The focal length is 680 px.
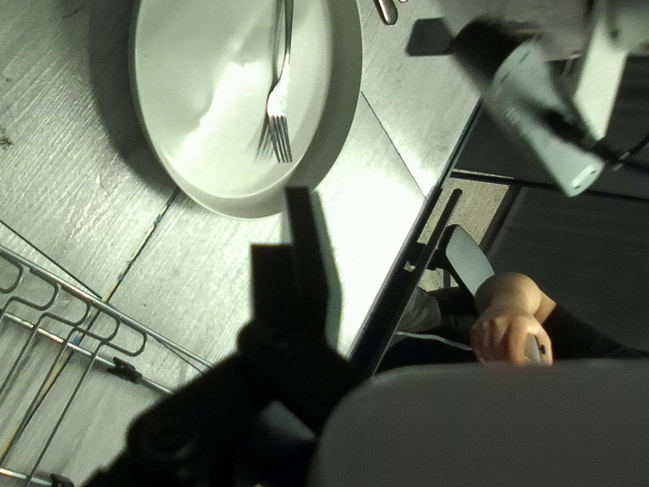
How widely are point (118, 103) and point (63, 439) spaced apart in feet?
0.80

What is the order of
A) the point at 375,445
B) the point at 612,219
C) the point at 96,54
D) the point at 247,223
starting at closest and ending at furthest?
the point at 375,445 → the point at 96,54 → the point at 247,223 → the point at 612,219

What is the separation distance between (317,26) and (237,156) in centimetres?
14.4

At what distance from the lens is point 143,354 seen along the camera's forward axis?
51.8 centimetres

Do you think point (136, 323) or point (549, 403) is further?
point (136, 323)

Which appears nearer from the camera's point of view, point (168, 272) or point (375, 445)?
point (375, 445)

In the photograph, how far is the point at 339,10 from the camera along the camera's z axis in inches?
23.81

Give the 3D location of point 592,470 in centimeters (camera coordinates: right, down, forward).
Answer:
(2.7, 2.3, 7.4)

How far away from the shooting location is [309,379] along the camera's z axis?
0.10 metres

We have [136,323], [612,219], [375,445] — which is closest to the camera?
[375,445]

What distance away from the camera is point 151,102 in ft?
1.57

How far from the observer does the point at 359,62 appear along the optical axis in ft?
2.04

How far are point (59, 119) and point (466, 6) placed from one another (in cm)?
27.7

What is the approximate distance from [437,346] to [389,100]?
2.246 ft

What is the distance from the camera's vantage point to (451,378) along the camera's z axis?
0.270 ft

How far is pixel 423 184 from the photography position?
798mm

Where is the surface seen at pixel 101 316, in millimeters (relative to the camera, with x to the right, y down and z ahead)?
(-163, 54, 480)

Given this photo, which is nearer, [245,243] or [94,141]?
[94,141]

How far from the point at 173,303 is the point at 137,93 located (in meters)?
0.17

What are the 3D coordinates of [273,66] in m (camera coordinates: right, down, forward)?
(-0.044, -0.151, 0.569)

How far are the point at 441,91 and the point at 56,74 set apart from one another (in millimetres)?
490

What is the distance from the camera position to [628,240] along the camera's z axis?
2.39 meters

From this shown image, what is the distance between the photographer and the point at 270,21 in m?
0.56
